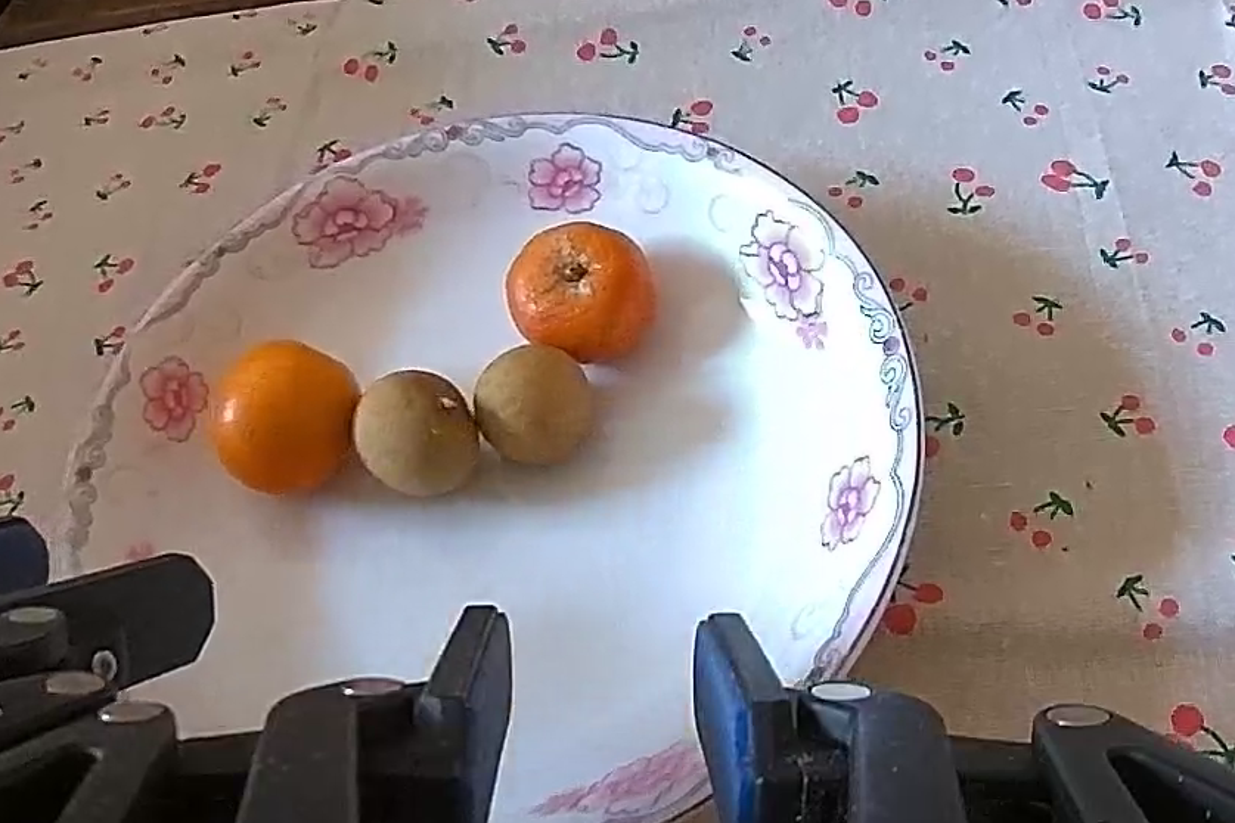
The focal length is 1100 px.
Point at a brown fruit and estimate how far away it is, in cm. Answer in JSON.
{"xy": [533, 398], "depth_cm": 23.6}
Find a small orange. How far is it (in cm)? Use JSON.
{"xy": [574, 285], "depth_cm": 24.8}
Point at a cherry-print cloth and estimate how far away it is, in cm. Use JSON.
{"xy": [1222, 472], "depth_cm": 21.9}
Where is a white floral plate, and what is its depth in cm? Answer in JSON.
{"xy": [747, 472], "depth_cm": 23.5}
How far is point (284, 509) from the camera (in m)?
0.25
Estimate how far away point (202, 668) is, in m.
0.22
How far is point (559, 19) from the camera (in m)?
0.35
